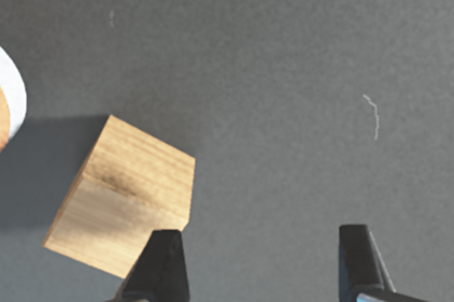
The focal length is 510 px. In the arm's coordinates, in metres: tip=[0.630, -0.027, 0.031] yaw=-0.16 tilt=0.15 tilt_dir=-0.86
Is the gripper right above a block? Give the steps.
Block: pixel (122, 199)
Spot straight below the gripper: (249, 134)
Gap right in the image ≈ -0.040 m
Gap up in the image ≈ 0.002 m
Image right, in the arm's axes = (cos(yaw), sin(yaw)) = (cos(-0.16), sin(-0.16)) = (0.987, -0.159)
Image up, in the arm's axes = (-sin(yaw), cos(yaw)) = (0.159, 0.987)
Move = gap right × image right + gap up × image up = -0.040 × (0.987, -0.159) + 0.002 × (0.159, 0.987) = (-0.039, 0.008) m
New position = tip + move = (0.630, -0.027) + (-0.039, 0.008) = (0.591, -0.019) m
Length of the move = √((-0.039)² + 0.008²) = 0.040 m
Lined up (within 0.02 m)? 0.040 ≥ 0.02, so no
